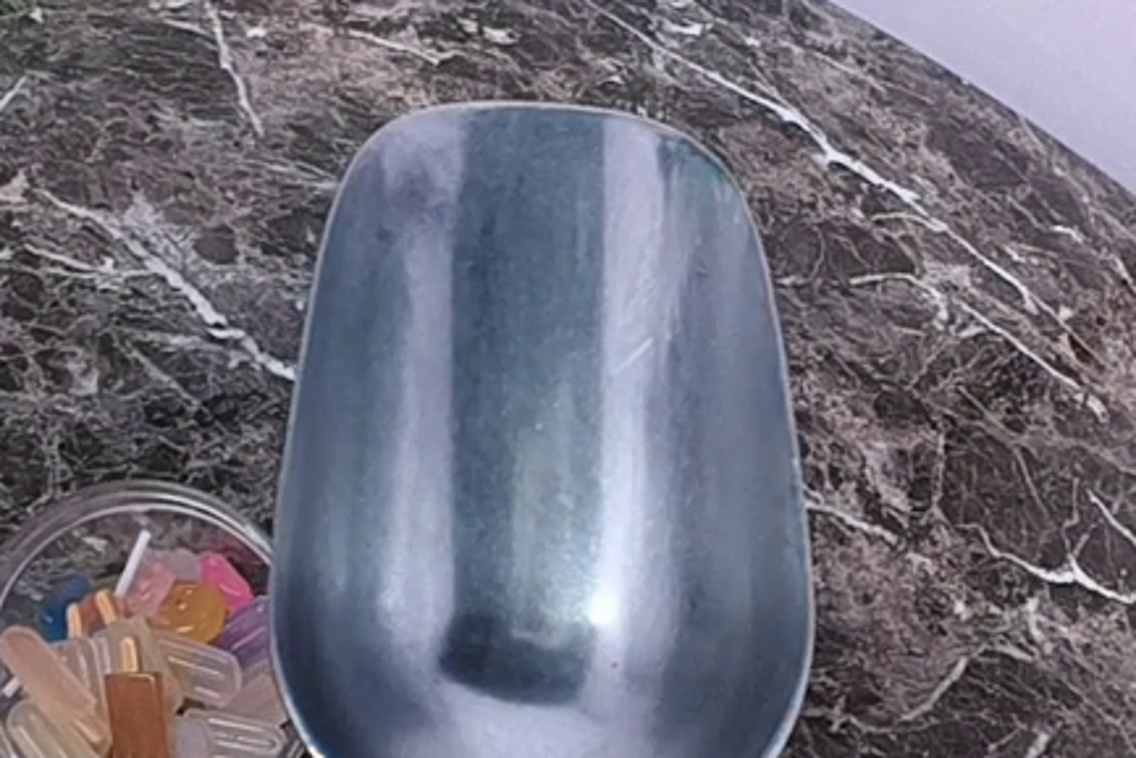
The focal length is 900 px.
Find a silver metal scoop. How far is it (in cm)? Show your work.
Position in the image: (544, 622)
Endpoints: (274, 600), (809, 600)
Span in pixels = 809 - 274 = 535 px
Physical span: about 6.0 cm
Depth = focal length * physical span / span in pixels = 900 * 6.0 / 535 = 10.1 cm
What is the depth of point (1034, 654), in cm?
32.7
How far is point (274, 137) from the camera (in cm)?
32.1
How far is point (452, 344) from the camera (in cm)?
11.1
